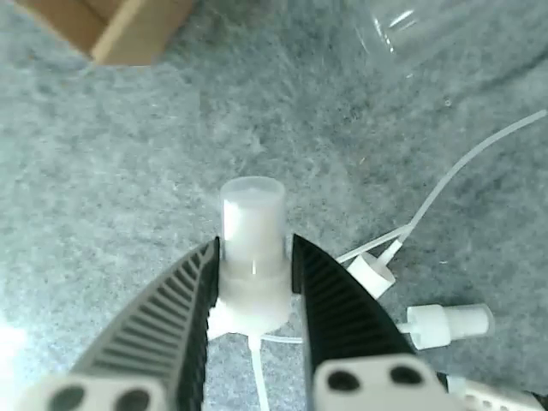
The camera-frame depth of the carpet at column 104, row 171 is 20.0 centimetres.
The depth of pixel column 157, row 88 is 18.2 centimetres.
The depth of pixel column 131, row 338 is 8.3 centimetres.
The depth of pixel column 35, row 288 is 23.1 centimetres.
